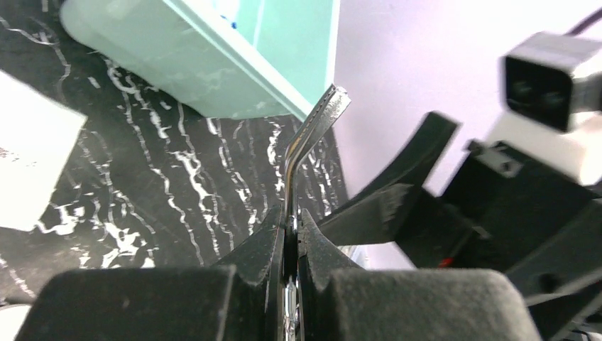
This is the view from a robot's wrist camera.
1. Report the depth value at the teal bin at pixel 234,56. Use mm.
It's 200 mm away.
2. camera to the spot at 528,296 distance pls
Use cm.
Roughly 12.9 cm.
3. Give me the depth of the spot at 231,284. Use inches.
It's about 1.4 in away.
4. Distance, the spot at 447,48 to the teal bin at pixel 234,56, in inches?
I'd say 19.6 in.
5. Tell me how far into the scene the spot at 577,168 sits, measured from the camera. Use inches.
It's 6.0 in away.
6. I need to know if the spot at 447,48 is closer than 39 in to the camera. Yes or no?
Yes.
